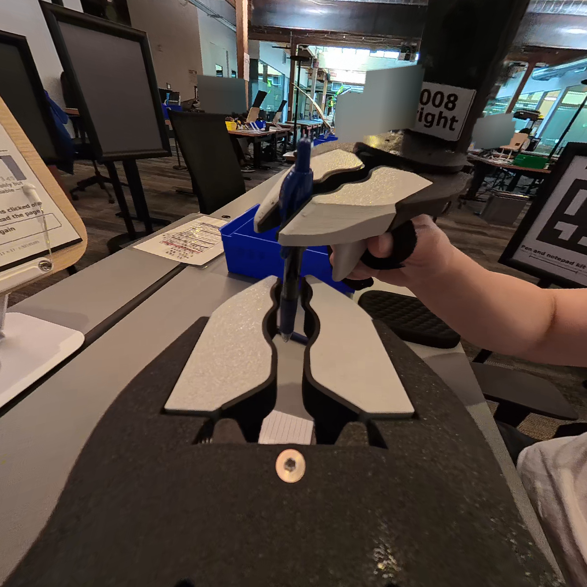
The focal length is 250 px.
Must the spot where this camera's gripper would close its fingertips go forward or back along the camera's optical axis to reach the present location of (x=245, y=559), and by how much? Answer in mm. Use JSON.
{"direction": "back", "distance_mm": 106}

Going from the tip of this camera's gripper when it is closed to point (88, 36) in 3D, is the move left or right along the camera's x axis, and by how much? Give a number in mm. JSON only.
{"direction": "left", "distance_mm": 504}

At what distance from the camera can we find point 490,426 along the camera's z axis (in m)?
0.323

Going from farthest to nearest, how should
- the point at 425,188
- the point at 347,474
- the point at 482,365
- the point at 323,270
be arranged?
1. the point at 482,365
2. the point at 323,270
3. the point at 425,188
4. the point at 347,474

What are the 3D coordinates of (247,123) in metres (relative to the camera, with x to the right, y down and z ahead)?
(-0.778, -2.894, 4.190)

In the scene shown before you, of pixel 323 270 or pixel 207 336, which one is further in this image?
pixel 323 270

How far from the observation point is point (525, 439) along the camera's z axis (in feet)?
1.482

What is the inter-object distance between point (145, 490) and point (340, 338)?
64 millimetres

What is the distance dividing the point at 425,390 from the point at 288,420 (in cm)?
26.8

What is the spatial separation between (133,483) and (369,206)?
0.385 feet

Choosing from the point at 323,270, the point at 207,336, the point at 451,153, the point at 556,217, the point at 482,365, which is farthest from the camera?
the point at 556,217

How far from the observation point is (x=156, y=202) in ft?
9.669

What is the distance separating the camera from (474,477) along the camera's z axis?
0.052 metres

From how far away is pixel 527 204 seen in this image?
4.265m

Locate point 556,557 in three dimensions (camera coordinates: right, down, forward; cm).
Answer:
(31.8, 32.0, 29.9)

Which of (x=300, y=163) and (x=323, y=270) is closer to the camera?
(x=300, y=163)

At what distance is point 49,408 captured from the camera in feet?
0.933

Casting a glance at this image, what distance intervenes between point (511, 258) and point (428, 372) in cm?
89.3

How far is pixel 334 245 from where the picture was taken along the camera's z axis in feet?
0.426

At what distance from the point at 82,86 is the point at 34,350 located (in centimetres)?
69.0

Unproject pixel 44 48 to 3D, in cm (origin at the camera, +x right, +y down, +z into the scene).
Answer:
(-345.0, -338.7, 340.8)

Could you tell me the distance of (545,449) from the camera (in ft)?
1.252

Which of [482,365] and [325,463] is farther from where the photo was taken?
[482,365]

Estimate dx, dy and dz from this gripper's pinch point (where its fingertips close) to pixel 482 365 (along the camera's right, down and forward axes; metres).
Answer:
(0.427, 0.169, 0.410)

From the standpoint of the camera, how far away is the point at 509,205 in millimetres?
3468

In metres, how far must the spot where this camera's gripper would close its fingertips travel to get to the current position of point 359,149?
0.101

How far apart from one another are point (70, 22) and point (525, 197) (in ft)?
15.337
